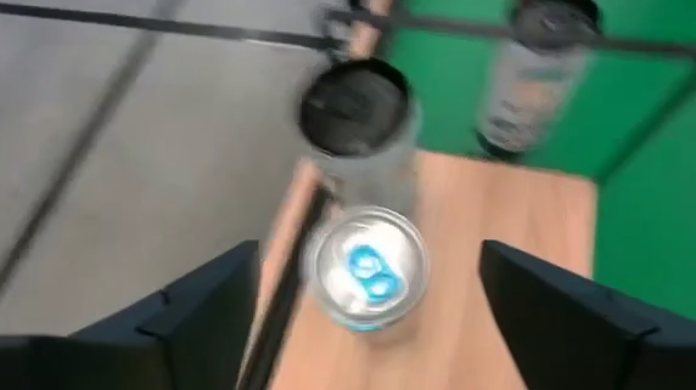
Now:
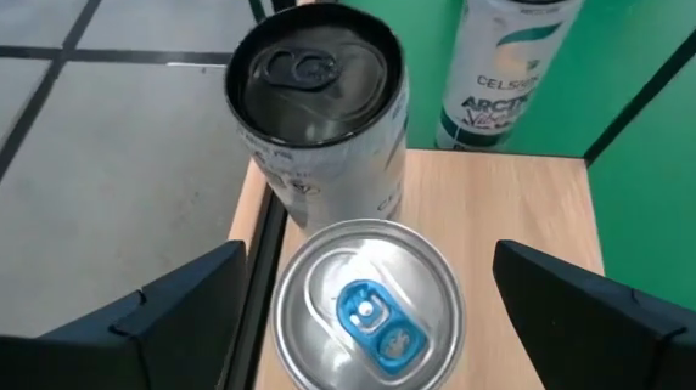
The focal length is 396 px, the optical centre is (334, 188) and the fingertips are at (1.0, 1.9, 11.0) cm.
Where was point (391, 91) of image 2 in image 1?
[399, 126]
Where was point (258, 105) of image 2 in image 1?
[314, 124]
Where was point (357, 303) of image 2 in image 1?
[362, 259]
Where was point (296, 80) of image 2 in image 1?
[341, 111]
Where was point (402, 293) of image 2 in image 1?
[390, 257]
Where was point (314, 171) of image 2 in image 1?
[346, 172]
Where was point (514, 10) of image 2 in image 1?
[530, 52]
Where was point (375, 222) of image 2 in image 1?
[383, 211]
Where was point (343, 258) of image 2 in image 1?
[359, 230]
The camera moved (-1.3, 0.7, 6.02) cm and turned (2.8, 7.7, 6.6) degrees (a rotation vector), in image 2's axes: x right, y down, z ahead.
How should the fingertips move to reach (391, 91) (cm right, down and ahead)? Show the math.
Match in image 1: (399, 126)
Lens distortion: small
Corrected for the turn = (399, 126) rotated by (-2.8, -7.7, -6.6) degrees = (339, 142)
Parallax in x = 339 - 391 = -52 px
Pixels from centre = 339 - 334 = 5 px
Depth = (focal length * move right - pixels from centre * move ahead) / parallax = (396 * (-1.3) - 5 * 6.02) / (-52) = (-514.8 - 30.1) / (-52) = -544.9 / (-52) = 10.5 cm
Right of the camera = (x - centre x) * depth / focal length = (391 - 334) * 10.5 / 396 = 1.5 cm
Down from the camera = (y - centre y) * depth / focal length = (91 - 188) * 10.5 / 396 = -2.6 cm
Offset = (right, down, depth) - fingertips = (1.5, -2.6, 10.5) - (1.0, 1.9, 11.0) = (0.5, -4.5, -0.5) cm
Between the fingers? no
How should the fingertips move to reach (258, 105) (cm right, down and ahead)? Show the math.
Match in image 1: (314, 124)
Lens distortion: small
Corrected for the turn = (314, 124) rotated by (-2.8, -7.7, -6.6) degrees = (254, 149)
Parallax in y = 149 - 105 = 44 px
Pixels from centre = 149 - 188 = -39 px
Depth = (focal length * move down - pixels from centre * move ahead) / parallax = (396 * 0.7 - (-39) * 6.02) / 44 = (277.2 - (-234.78)) / 44 = 511.98 / 44 = 11.6 cm
Right of the camera = (x - centre x) * depth / focal length = (258 - 334) * 11.6 / 396 = -2.2 cm
Down from the camera = (y - centre y) * depth / focal length = (105 - 188) * 11.6 / 396 = -2.4 cm
Offset = (right, down, depth) - fingertips = (-2.2, -2.4, 11.6) - (1.0, 1.9, 11.0) = (-3.2, -4.3, 0.6) cm
Between the fingers? no
